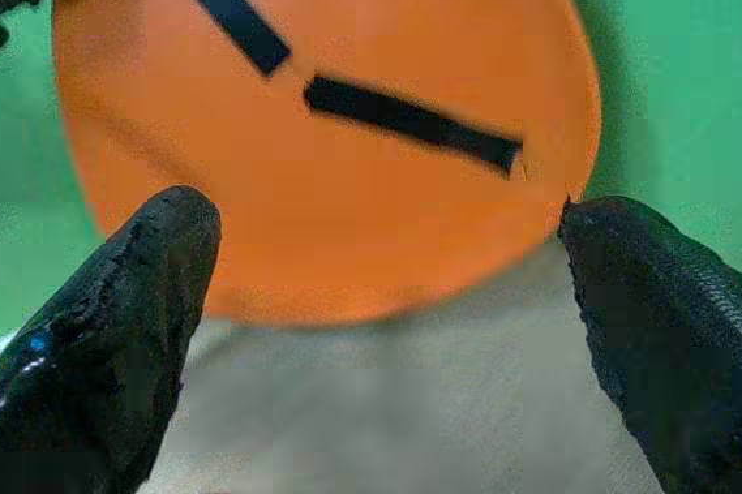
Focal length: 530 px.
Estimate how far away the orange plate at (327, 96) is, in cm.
23.5
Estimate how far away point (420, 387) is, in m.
0.257
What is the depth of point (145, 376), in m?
0.069
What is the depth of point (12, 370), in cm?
5.7
